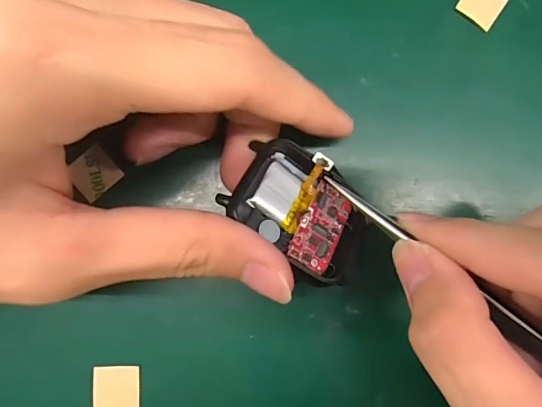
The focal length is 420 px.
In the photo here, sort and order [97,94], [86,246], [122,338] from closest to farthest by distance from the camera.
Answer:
1. [97,94]
2. [86,246]
3. [122,338]

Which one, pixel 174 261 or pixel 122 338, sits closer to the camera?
pixel 174 261

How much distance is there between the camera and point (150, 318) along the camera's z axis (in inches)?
5.84

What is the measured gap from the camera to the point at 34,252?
0.10 metres

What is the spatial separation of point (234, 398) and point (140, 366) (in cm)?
3.4

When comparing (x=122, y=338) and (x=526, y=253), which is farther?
(x=122, y=338)

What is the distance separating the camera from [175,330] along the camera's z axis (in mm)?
148

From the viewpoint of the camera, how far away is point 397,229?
13.2 centimetres

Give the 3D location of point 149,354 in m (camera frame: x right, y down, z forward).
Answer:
(-0.042, 0.052, 0.149)

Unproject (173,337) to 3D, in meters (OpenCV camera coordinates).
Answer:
(-0.033, 0.046, 0.148)

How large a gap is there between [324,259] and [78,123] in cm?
8.1

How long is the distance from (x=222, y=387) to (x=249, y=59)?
110 millimetres

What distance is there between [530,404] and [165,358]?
0.365ft

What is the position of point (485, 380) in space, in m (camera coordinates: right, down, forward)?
(0.052, 0.043, 0.098)

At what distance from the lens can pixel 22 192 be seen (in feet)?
0.33

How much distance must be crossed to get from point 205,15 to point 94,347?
0.11 m

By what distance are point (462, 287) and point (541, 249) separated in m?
0.02

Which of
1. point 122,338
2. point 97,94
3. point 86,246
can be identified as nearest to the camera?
point 97,94

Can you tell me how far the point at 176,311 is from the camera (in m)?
0.15

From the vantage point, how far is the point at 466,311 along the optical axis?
0.344 ft

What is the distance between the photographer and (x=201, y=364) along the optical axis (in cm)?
14.9

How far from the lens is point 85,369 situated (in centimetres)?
14.8
